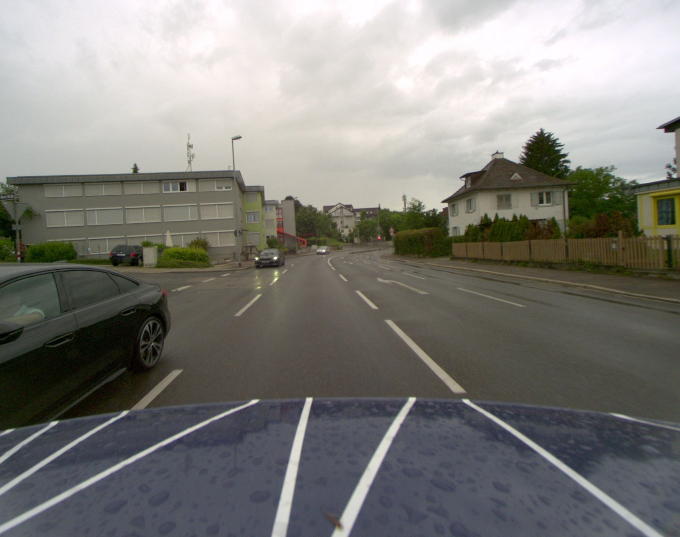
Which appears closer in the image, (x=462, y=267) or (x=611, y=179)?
(x=462, y=267)

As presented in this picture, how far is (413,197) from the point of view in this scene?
47.5 meters

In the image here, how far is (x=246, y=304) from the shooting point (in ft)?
28.2

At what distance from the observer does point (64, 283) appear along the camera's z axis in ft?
9.09

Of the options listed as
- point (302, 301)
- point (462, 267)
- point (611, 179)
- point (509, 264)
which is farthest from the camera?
point (611, 179)

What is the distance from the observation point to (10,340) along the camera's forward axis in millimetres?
2184

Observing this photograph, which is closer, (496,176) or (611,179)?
(496,176)

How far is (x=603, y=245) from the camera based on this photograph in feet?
38.5

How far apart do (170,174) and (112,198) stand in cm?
693

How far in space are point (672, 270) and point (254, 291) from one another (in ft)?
41.6

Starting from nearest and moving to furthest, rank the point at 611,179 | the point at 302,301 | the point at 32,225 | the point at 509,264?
the point at 302,301 < the point at 509,264 < the point at 32,225 < the point at 611,179

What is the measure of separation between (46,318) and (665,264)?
16468 millimetres

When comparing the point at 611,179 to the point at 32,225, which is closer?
the point at 32,225

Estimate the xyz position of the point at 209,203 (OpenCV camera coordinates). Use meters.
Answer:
(-15.02, -7.40, 33.04)

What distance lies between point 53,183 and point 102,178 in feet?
17.2

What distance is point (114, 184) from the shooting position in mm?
30523

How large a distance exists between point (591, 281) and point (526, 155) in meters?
58.8

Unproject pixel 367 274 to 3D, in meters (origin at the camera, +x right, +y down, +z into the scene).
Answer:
(1.31, 0.30, 16.38)

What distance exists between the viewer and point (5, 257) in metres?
22.3

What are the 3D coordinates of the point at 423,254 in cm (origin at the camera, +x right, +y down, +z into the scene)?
(745, -138, 2892)

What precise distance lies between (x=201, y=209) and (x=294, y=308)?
30.0 metres

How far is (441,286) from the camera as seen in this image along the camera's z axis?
462 inches

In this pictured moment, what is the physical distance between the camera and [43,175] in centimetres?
2839
